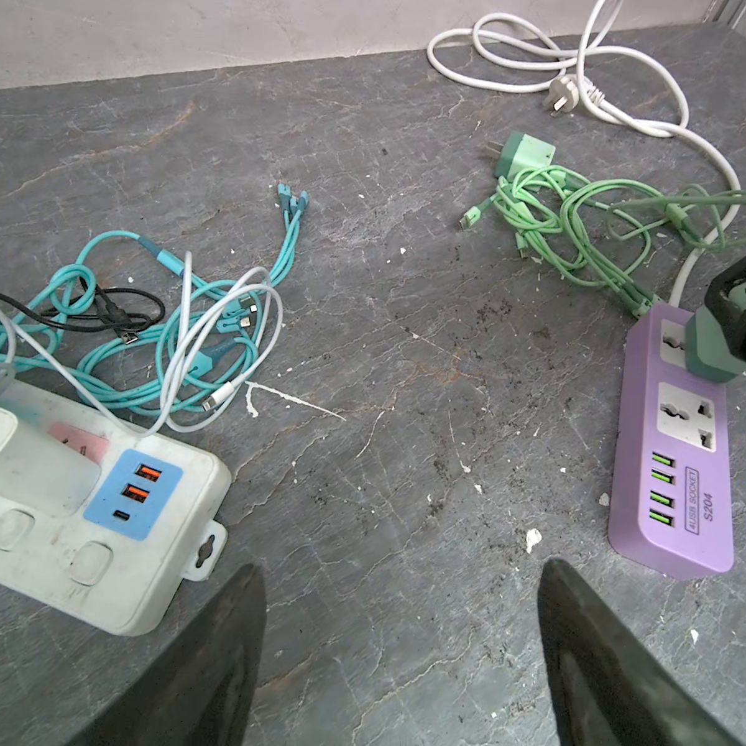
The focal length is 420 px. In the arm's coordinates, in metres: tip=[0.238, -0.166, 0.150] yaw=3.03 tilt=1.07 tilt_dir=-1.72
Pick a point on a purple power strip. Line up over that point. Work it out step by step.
Purple power strip: at (671, 493)
Going straight down, the gripper lands at: (381, 631)
Offset right in the image ≈ 0.154 m
Offset up in the image ≈ 0.056 m
Image right, in the arm's axes = (cos(yaw), sin(yaw)) = (cos(3.03), sin(3.03)) = (-0.994, 0.111)
Image up, in the arm's axes = (-sin(yaw), cos(yaw)) = (-0.111, -0.994)
Move = offset right × image right + offset up × image up = 0.154 × (-0.994, 0.111) + 0.056 × (-0.111, -0.994) = (-0.159, -0.039) m
New position = tip + move = (0.238, -0.166) + (-0.159, -0.039) = (0.079, -0.205) m
Length of the move = √((-0.159)² + (-0.039)²) = 0.164 m
Lined up before the move (within 0.02 m)? 0.164 ≥ 0.02, so no
